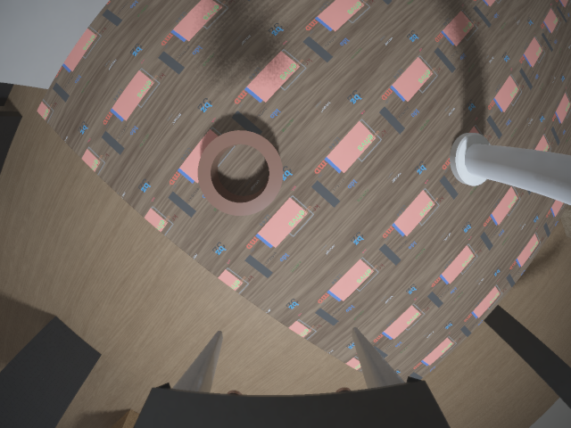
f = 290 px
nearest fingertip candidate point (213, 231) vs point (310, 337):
Point (213, 231).
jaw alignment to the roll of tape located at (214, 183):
93 mm to the left, 44 mm up.
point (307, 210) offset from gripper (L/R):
35 mm to the right.
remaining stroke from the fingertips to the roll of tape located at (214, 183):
254 mm.
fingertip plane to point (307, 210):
296 mm.
